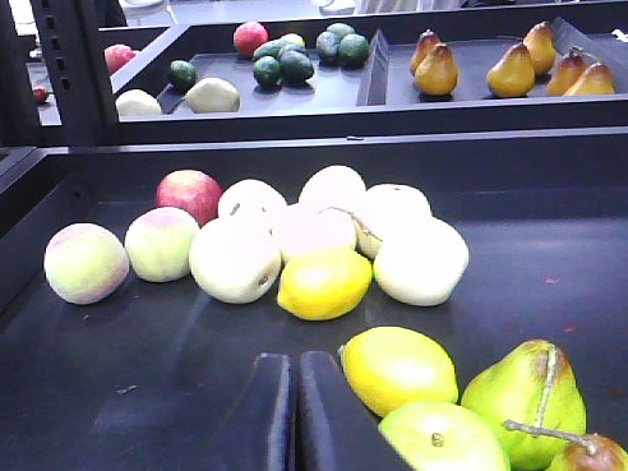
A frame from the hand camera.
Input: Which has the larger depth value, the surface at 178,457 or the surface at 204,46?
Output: surface at 204,46
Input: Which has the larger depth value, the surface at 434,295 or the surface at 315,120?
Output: surface at 315,120
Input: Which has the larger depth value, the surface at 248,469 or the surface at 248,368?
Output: surface at 248,368
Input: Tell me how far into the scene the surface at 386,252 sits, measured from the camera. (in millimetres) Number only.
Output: 575
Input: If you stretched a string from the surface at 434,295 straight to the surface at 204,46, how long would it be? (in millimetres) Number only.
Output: 1174
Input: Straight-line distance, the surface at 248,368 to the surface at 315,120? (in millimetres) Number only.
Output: 454
